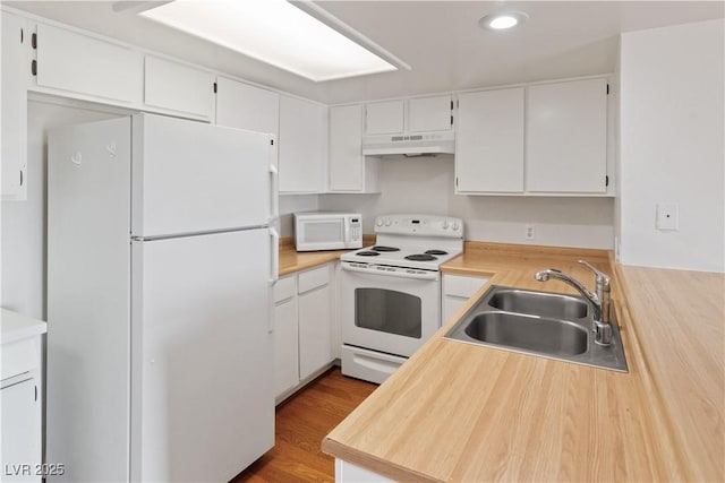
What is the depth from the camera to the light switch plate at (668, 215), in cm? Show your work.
Edge pixels: (666, 203), (666, 230)
Physical size across the line of sight ≈ 12.3 cm
Size in pixels = 230 - 203 = 27 px
Focal length ≈ 420 px
Depth = focal length × physical size / size in pixels = 420 × 12.3 / 27 = 191.3 cm
